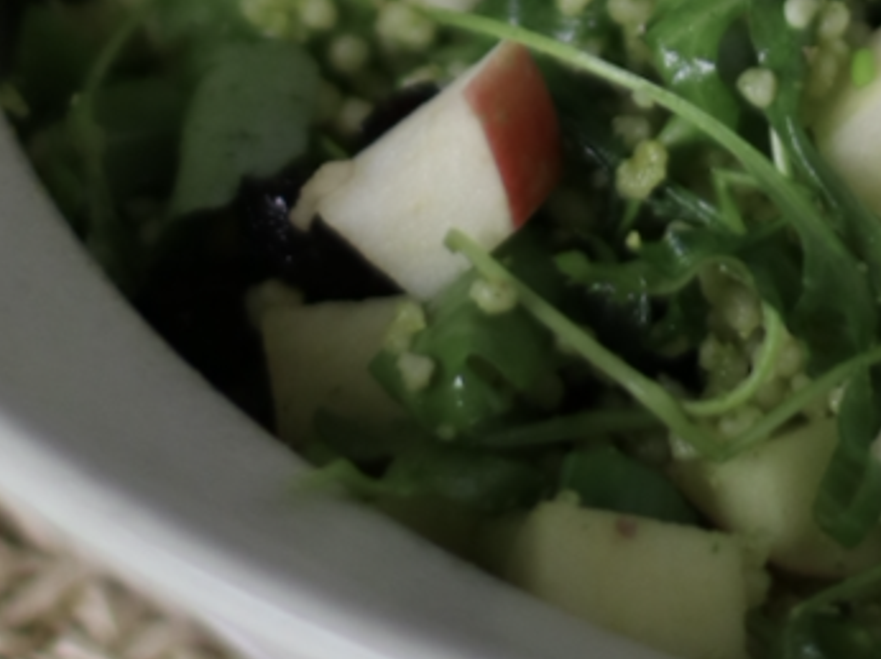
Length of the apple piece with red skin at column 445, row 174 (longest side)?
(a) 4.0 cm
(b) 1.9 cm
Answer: b
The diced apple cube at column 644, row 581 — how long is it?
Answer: 1.7 cm
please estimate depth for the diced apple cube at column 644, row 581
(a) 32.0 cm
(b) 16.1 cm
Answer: a
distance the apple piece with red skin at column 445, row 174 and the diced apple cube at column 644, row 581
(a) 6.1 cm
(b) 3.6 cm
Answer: b
